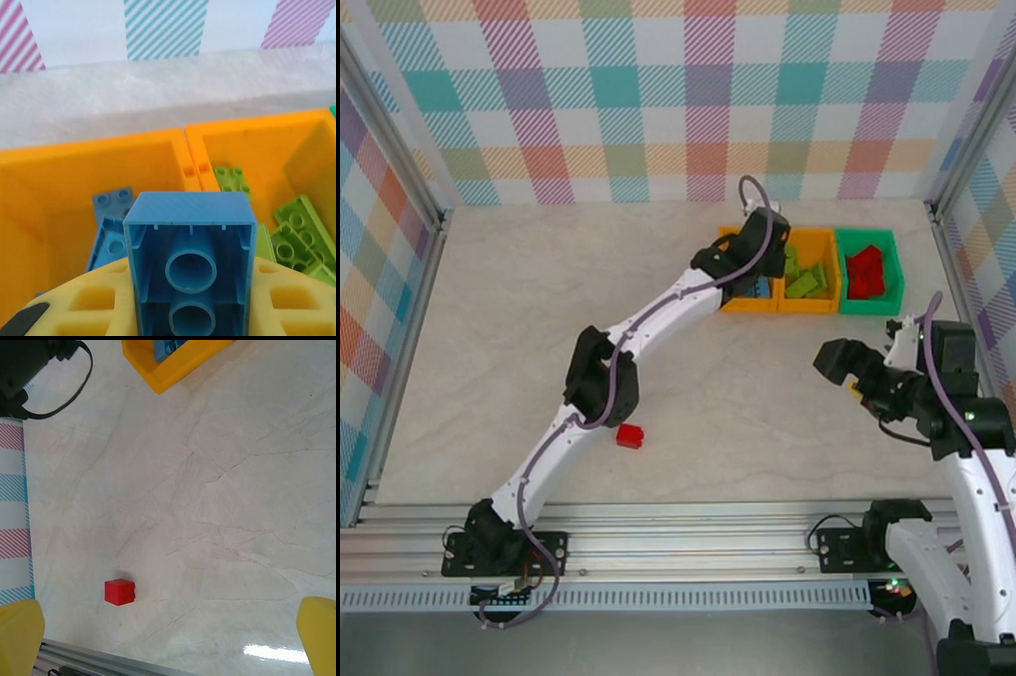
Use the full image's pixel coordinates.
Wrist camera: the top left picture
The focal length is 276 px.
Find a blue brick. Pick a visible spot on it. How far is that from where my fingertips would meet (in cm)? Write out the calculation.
Where the fingertips would meet: pixel (193, 272), depth ≈ 9.3 cm
Blue brick: pixel (190, 245), depth ≈ 6.4 cm
Forward = object depth − fingertip depth = 6.4 − 9.3 = -2.9 cm
Right of the fingertips ≈ -0.1 cm
Down from the fingertips ≈ -1.7 cm
Total distance = √(forward² + right² + down²) = √((-2.9)² + (-0.1)² + (-1.7)²) = 3.4 cm
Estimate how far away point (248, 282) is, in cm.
6.6
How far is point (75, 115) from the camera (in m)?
0.270
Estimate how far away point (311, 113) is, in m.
0.210
